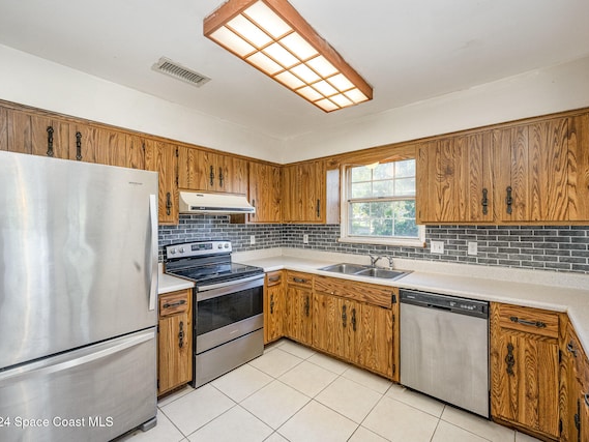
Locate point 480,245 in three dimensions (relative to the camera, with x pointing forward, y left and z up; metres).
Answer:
(2.38, -1.66, -0.22)

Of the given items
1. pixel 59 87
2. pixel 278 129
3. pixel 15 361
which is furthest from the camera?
pixel 278 129

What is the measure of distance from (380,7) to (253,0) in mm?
674

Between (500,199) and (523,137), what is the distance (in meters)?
0.48

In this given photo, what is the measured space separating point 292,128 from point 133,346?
2.72 metres

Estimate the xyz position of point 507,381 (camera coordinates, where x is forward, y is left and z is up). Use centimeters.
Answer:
(180, -144, -108)

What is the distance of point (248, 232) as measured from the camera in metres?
3.61

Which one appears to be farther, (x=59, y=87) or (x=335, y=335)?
(x=335, y=335)

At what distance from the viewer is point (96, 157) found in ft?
7.20

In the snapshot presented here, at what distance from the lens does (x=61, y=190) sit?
1.58m

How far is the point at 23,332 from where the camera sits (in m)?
1.46

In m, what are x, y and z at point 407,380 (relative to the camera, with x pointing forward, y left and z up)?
(2.23, -0.94, -1.32)

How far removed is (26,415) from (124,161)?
1.73 meters

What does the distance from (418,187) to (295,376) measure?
6.84ft

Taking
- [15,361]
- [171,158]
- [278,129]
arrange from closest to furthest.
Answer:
[15,361] → [171,158] → [278,129]

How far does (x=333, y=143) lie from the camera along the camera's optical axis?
3.24 meters

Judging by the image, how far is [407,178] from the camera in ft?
9.61

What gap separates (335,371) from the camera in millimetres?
2583

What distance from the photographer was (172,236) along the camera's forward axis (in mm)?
2861

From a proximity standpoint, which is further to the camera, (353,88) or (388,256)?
(388,256)

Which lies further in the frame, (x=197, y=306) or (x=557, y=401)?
(x=197, y=306)

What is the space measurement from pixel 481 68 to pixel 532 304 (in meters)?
1.69

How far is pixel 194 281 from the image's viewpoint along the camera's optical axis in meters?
2.35
